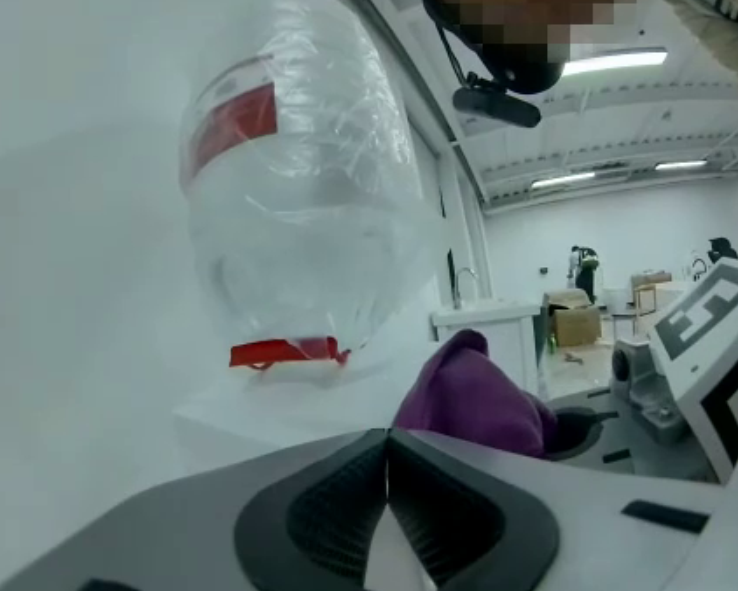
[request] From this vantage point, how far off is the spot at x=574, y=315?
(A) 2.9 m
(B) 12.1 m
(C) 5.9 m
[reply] (A)
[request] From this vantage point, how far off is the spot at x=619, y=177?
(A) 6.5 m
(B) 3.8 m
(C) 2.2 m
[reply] (B)
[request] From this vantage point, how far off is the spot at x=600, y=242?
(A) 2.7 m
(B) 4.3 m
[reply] (B)
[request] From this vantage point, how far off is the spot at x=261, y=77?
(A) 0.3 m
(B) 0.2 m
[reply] (B)
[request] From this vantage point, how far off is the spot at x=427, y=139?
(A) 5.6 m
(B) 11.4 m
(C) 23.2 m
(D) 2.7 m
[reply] (D)
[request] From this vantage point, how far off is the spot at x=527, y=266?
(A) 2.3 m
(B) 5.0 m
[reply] (B)
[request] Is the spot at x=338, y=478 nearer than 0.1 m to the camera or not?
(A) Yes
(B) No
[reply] (A)
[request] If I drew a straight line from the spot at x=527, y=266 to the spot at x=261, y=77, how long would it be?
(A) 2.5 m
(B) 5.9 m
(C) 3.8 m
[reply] (B)
